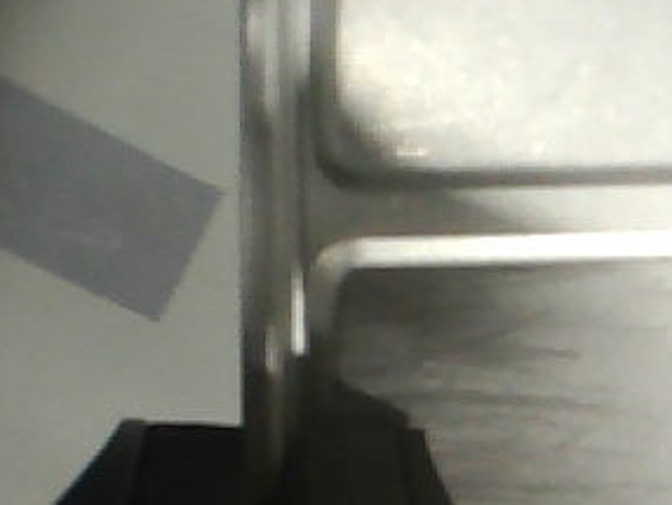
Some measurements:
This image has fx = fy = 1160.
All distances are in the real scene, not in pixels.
Euclidean distance point (142,193) to point (412,463):
862mm
viewer distance to point (29,76):
930mm
point (29,76) to point (407,438) dist:
879mm
point (106,3) or point (513,287) in front:
point (513,287)
point (407,438) observed depth:
104mm
lens-to-point (623,48) distance:
133mm
front-most of point (412,463), point (142,193):
point (412,463)
